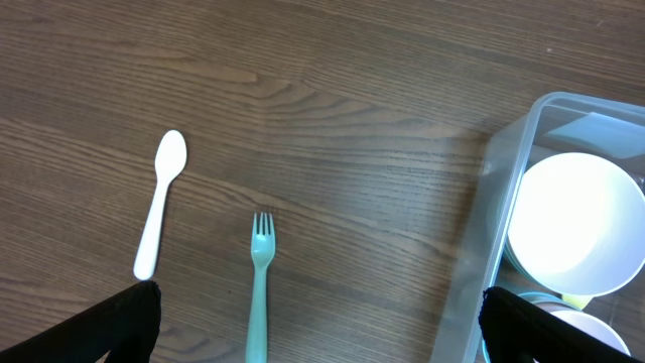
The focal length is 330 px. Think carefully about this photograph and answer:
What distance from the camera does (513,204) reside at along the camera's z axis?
9.55 inches

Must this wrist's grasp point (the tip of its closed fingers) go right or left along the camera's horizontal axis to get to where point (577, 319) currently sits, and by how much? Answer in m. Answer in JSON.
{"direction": "right", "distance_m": 0.163}

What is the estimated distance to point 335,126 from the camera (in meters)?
0.351

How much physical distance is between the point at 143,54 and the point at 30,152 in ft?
0.544

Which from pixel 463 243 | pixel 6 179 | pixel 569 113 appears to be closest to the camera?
pixel 569 113

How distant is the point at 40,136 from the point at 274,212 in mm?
277

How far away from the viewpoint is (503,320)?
0.084 m

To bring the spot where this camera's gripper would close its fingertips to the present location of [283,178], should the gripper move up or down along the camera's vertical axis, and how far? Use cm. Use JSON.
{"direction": "up", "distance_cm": 3.7}

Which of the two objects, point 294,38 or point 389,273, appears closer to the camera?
point 389,273

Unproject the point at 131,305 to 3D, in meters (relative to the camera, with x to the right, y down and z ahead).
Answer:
(-0.048, 0.030, 0.081)

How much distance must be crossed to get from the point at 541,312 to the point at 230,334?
327mm

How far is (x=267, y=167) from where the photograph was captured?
35.0 cm

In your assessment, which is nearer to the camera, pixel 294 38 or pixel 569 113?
pixel 569 113

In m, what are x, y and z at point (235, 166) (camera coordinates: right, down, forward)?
(-0.095, -0.017, 0.351)

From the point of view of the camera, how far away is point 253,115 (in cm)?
35.5

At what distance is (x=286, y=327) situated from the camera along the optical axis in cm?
33.6

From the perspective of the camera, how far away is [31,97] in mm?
366

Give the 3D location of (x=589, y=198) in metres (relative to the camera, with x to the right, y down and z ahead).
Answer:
(0.223, 0.013, 0.273)

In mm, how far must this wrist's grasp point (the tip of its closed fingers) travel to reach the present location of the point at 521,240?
242

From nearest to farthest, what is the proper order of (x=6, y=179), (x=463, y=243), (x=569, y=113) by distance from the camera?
(x=569, y=113) < (x=463, y=243) < (x=6, y=179)

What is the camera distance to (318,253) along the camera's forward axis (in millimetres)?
341

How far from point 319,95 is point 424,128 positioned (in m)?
0.118

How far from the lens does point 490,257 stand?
9.54 inches

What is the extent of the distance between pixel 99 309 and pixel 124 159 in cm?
33.3

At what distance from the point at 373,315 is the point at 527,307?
0.277m

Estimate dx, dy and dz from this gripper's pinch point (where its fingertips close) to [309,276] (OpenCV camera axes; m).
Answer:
(-0.014, 0.064, 0.245)

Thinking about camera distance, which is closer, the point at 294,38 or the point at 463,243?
the point at 463,243
